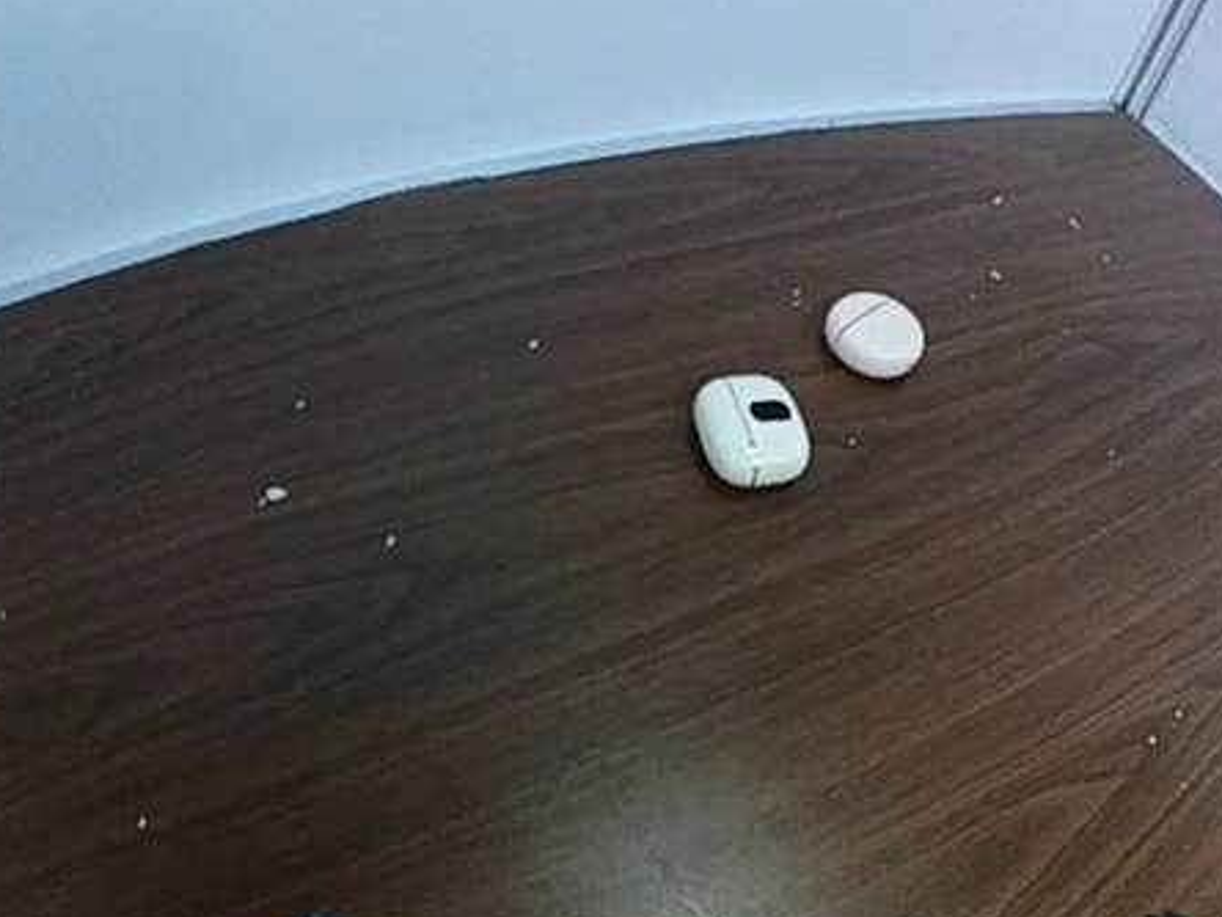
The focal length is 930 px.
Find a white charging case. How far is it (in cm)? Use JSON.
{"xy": [749, 422], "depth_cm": 38.9}
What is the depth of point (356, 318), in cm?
41.0
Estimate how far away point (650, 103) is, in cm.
53.7
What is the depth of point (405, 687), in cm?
31.4
